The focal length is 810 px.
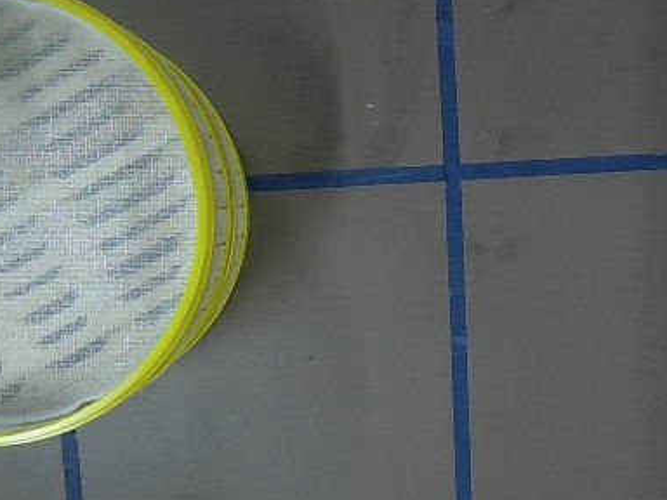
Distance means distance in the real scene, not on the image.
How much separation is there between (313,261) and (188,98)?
0.139 m

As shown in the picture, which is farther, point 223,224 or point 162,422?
point 162,422

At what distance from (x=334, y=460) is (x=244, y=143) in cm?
20.4

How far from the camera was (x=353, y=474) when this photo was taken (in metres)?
0.504

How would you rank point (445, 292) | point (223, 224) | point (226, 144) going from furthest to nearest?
point (445, 292) → point (226, 144) → point (223, 224)

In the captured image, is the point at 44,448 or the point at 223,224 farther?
the point at 44,448

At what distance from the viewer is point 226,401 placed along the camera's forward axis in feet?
1.653

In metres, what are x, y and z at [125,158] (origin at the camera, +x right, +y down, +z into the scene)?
(-0.102, -0.045, 0.406)

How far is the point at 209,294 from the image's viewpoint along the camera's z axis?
0.398m

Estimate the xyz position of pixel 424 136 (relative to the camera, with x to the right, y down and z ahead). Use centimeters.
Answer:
(5.5, -6.8, 48.4)

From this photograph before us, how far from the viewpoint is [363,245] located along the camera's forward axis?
1.613 feet

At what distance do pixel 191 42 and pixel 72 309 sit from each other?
17.5 centimetres

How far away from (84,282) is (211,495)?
175 millimetres

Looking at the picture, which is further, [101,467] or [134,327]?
[101,467]

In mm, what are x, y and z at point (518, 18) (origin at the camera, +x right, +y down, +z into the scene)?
(110, -137, 476)

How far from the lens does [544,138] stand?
0.481m

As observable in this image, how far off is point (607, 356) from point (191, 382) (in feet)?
0.845

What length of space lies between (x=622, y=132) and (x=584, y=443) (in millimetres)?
194

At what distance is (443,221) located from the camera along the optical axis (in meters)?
0.488

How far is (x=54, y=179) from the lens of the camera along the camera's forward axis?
41.0 centimetres

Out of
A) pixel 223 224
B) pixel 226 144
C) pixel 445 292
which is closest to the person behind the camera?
pixel 223 224

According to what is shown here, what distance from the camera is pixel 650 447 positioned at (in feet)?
1.624

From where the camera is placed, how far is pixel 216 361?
0.502m
